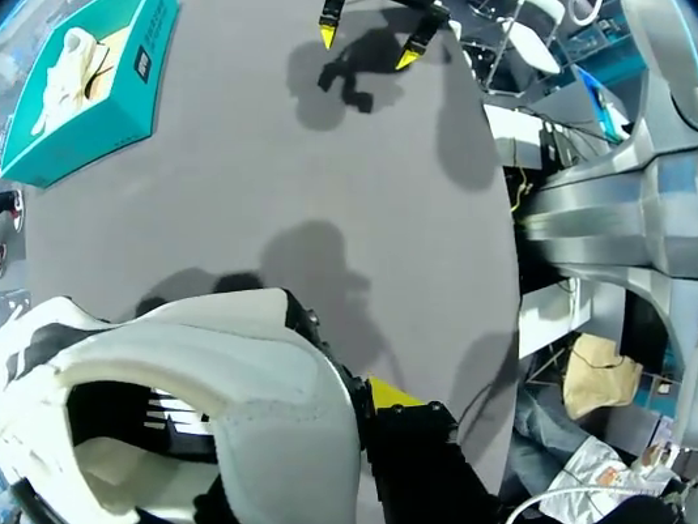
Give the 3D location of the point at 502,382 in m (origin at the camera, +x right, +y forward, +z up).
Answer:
(0.310, 0.458, -0.240)

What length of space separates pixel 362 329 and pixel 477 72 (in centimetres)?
184.4

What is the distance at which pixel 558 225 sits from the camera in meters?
0.588

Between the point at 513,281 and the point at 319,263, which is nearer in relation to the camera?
the point at 319,263

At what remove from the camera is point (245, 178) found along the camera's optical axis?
0.363 meters

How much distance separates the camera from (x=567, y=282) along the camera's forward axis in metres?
0.774

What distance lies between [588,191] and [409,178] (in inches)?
20.99

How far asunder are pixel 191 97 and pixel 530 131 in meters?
0.992

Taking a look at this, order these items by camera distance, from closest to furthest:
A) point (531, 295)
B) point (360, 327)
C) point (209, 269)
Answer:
point (209, 269)
point (360, 327)
point (531, 295)

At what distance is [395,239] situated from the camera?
409 mm

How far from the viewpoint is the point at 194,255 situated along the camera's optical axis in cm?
34.9

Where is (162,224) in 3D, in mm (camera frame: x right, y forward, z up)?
(-273, 337, 59)

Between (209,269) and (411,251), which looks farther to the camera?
(411,251)

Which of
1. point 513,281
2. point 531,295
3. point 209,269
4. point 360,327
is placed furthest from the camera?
point 531,295

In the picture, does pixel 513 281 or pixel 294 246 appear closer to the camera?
pixel 294 246

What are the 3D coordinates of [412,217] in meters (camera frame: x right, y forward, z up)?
(0.097, 0.415, 0.069)

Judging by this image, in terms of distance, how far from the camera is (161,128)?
33.0 centimetres

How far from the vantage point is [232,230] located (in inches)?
14.21

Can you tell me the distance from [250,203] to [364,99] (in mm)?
245

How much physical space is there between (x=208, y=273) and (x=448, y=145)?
0.435 m

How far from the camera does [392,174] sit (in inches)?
16.07

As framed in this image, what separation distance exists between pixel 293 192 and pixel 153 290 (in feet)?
0.837

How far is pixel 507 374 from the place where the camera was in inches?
18.14
